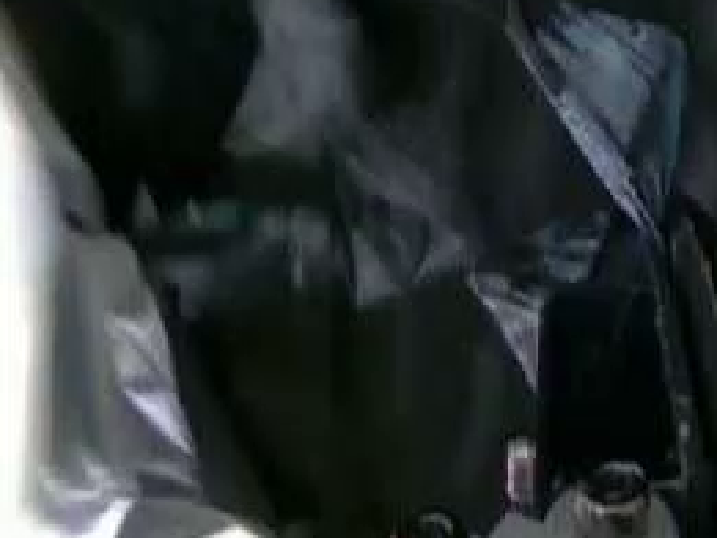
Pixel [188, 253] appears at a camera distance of 7.7 in.
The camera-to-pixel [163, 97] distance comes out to 7.4 in.
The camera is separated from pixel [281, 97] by 7.1 in.
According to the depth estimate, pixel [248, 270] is 7.7 in from the camera.
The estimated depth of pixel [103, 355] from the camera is 8.0 in.
